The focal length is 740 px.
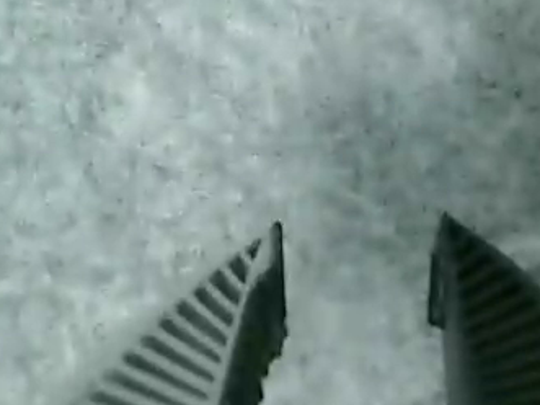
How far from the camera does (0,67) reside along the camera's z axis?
0.149m

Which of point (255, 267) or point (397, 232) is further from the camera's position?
point (397, 232)

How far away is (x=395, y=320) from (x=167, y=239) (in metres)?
0.046

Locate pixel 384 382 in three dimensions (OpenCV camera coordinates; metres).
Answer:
(0.022, 0.034, 0.142)

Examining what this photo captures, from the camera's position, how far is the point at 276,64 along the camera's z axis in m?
0.139

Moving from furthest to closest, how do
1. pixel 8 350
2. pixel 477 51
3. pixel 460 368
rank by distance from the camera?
pixel 8 350 → pixel 477 51 → pixel 460 368

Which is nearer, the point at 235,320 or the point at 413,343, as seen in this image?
the point at 235,320

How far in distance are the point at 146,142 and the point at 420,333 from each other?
0.063m

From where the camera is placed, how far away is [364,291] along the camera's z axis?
14.2cm

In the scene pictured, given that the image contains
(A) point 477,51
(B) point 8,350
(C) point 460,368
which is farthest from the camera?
(B) point 8,350

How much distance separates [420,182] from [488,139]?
0.049 feet

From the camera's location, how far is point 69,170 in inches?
5.81

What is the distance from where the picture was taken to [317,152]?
14.0cm

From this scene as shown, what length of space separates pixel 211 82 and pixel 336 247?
1.55 inches

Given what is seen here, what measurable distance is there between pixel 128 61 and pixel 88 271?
0.041 m

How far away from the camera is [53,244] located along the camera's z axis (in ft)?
0.490

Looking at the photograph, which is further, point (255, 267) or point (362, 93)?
point (362, 93)

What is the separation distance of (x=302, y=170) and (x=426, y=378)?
4.5cm

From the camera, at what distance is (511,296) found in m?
0.108

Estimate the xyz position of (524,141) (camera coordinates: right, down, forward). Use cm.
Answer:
(4.7, -1.1, 13.3)

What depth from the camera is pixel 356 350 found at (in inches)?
5.62

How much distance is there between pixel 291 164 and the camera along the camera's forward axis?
141mm

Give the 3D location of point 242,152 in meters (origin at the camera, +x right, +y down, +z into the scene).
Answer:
(-0.005, -0.009, 0.142)
